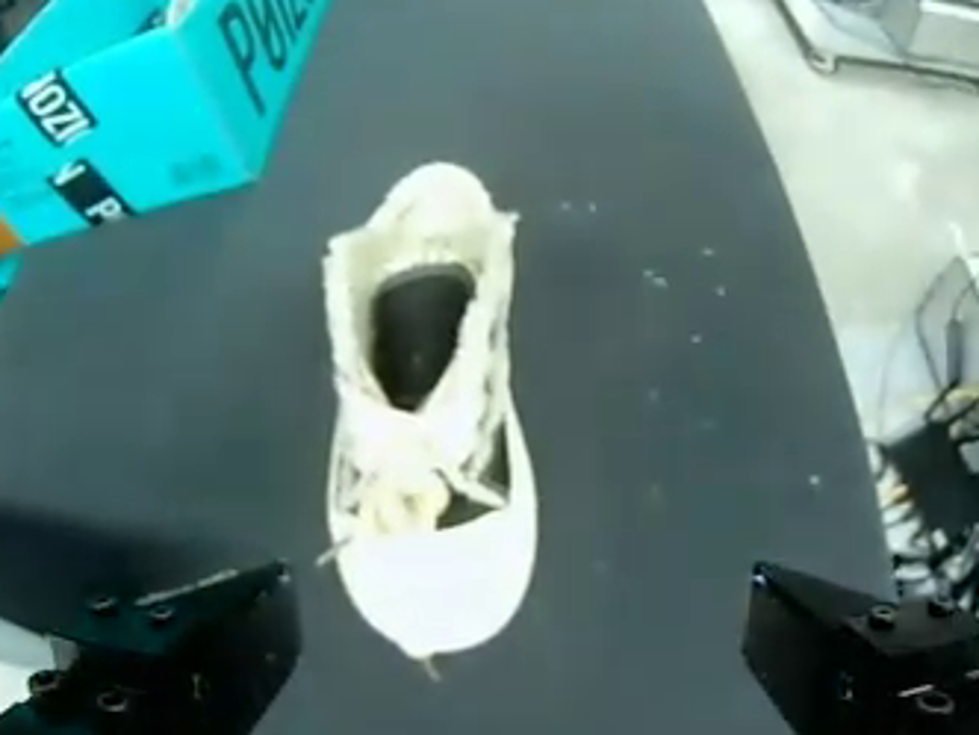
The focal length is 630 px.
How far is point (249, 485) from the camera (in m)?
0.328
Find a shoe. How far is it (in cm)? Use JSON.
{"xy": [431, 518], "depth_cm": 24.4}
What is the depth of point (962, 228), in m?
1.264
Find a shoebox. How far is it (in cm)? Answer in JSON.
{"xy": [119, 107], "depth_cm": 36.3}
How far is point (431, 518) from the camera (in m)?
0.244
